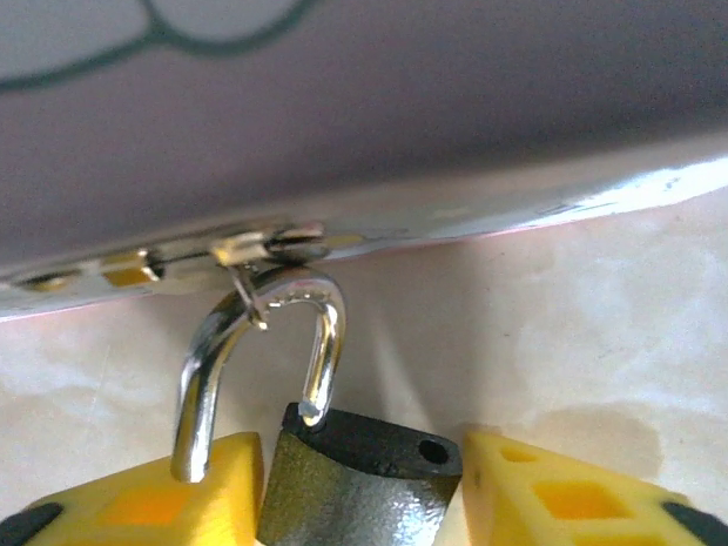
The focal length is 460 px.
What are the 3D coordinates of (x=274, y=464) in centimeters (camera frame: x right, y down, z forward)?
(-1.6, 3.5, 8.4)

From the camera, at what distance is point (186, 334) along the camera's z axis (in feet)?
0.330

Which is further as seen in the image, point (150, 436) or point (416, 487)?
point (150, 436)

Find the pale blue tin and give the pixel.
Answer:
[395, 112]

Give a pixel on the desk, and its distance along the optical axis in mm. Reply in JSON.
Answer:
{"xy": [594, 335], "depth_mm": 93}

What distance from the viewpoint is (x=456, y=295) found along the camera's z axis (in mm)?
95

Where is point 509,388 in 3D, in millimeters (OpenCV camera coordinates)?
(30, 23, 94)

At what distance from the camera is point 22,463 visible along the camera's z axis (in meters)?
0.103

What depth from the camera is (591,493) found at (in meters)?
0.069

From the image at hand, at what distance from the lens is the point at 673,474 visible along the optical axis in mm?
90

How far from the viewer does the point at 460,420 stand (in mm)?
95

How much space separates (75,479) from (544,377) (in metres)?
0.105

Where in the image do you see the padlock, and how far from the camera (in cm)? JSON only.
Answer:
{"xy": [354, 480], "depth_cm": 7.6}

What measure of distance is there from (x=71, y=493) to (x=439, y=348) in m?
0.068

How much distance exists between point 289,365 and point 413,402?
0.027 metres

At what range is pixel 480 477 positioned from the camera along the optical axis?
0.077 meters

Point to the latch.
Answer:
[248,245]

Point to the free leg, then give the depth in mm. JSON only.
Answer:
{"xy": [193, 430], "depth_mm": 59}

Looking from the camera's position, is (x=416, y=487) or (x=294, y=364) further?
(x=294, y=364)

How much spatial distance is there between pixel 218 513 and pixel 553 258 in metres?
0.076

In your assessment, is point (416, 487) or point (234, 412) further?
point (234, 412)

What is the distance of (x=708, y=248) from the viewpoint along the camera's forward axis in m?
0.091
